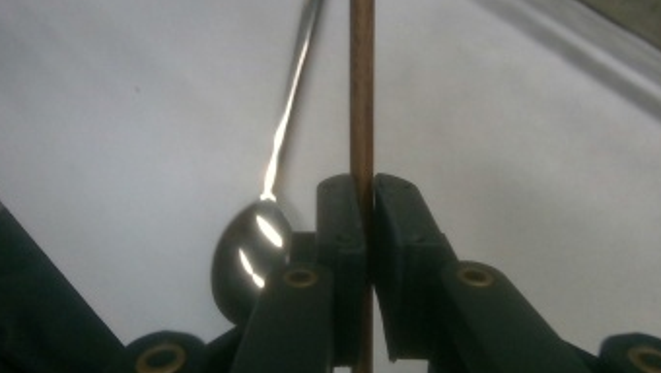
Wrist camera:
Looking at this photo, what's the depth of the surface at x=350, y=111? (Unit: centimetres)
9.2 centimetres.
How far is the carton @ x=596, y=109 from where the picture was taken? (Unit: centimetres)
I don't see any carton in this image.
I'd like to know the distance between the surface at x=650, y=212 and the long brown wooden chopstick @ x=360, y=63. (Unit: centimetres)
Around 14.1 centimetres, point to point.
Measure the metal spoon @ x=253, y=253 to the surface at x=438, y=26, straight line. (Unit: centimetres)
Straight line: 12.6 centimetres.
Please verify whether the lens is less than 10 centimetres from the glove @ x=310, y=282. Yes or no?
I don't see the glove anywhere in the frame.
